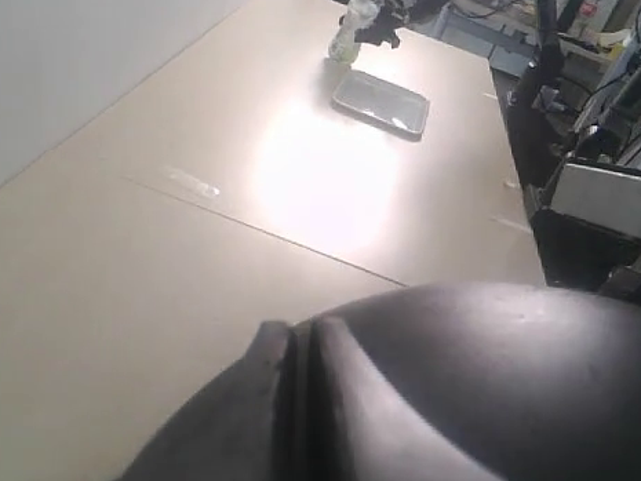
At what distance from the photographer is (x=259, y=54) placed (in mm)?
1335

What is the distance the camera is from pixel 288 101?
45.91 inches

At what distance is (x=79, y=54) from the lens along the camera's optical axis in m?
0.78

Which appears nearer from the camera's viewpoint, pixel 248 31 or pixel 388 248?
pixel 388 248

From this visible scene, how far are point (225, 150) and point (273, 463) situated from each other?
906 mm

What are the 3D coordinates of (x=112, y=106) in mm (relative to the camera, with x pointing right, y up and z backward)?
(-299, 192, -966)

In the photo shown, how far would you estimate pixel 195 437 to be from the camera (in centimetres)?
7.8

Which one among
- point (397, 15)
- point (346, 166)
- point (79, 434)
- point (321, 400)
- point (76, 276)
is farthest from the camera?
point (397, 15)

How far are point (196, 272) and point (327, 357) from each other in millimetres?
626

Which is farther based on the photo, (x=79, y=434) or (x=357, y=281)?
(x=357, y=281)

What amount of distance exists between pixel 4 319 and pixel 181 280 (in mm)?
168

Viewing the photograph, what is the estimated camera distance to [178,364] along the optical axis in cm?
60.0

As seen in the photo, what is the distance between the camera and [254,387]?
3.58 inches

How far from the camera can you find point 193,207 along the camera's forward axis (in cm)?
81.5

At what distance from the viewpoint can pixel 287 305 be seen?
70.0 centimetres

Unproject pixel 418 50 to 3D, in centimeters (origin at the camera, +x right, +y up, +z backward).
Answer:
(23.1, 45.1, -160.1)

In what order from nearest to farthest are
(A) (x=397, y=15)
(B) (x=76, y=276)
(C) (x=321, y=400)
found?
(C) (x=321, y=400) → (B) (x=76, y=276) → (A) (x=397, y=15)

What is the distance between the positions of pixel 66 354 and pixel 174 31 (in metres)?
0.64

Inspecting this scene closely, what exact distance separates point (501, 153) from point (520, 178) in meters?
0.05

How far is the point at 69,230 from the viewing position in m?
0.72

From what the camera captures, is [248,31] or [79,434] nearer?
[79,434]

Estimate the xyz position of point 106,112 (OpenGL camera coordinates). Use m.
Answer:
(-0.306, 0.184, -0.965)

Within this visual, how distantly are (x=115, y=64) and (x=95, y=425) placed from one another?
53.1 cm
